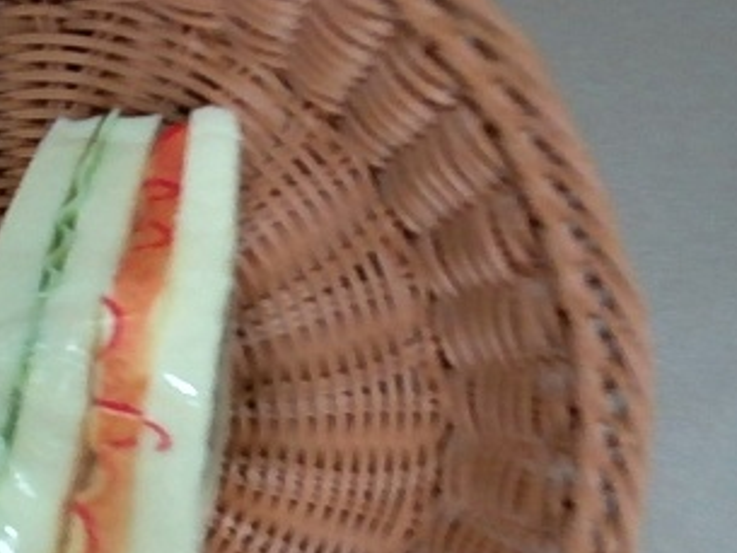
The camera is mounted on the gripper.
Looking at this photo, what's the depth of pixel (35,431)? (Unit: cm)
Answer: 15.7 cm
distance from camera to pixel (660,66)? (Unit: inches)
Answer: 10.3 in
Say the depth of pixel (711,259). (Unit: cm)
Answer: 27.0 cm
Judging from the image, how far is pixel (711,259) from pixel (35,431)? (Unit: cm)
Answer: 18.9 cm
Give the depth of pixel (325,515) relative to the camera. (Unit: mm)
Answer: 250 mm
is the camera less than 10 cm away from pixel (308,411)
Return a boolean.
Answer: false
